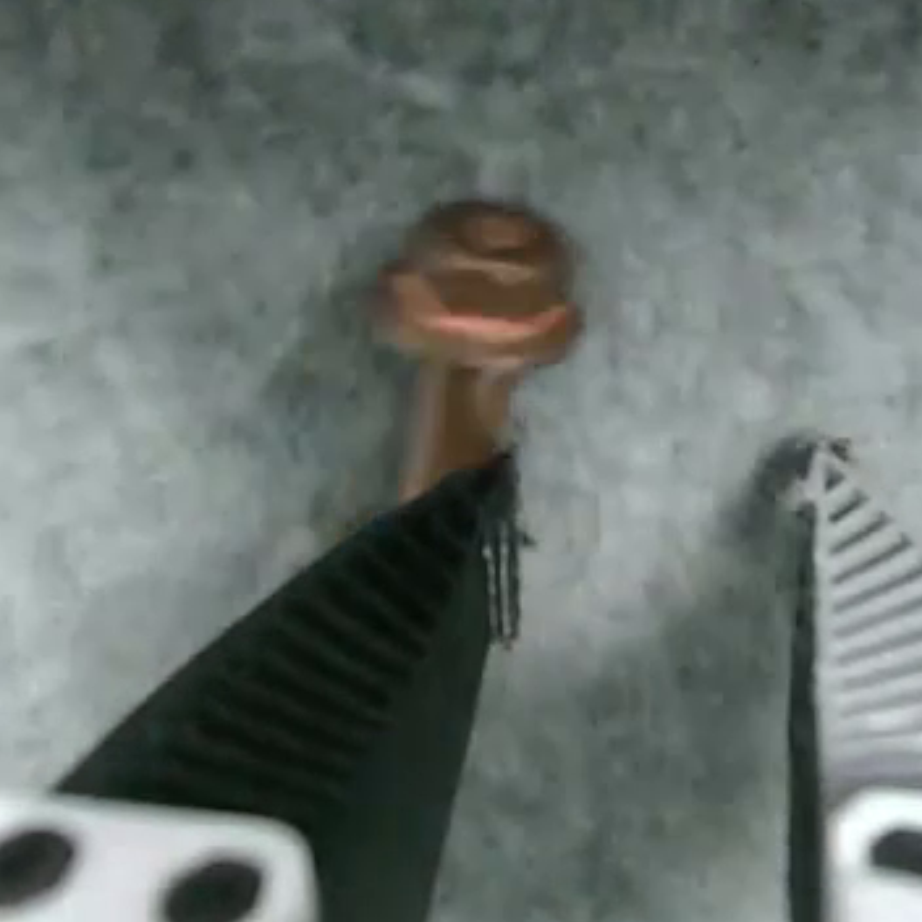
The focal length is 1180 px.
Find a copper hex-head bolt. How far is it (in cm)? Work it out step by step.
Position in the image: (475, 294)
Endpoints: (409, 353), (580, 330)
Span in the image = sqrt((580 - 409)^2 + (353 - 330)^2) = 173 px
Physical span: about 1.7 cm
Distance = focal length * physical span / span in the image = 1180 * 1.7 / 173 = 11.6 cm
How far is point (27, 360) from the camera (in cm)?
12.5
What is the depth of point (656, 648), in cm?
13.5
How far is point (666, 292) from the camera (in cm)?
11.8
